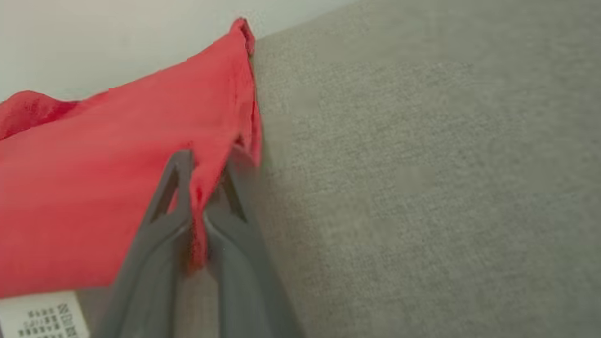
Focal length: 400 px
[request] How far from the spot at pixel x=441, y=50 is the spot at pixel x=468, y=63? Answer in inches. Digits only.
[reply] 0.8
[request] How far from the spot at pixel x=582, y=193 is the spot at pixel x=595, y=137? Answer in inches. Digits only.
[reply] 1.2
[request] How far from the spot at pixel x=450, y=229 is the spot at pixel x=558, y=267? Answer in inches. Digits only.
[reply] 1.3
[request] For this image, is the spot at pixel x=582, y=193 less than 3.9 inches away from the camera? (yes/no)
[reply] no
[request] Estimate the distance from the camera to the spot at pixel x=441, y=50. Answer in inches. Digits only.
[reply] 9.6
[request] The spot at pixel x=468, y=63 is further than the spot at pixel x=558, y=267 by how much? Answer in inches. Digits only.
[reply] 3.2
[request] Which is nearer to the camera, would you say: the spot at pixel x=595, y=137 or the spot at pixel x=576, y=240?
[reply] spot at pixel x=576, y=240
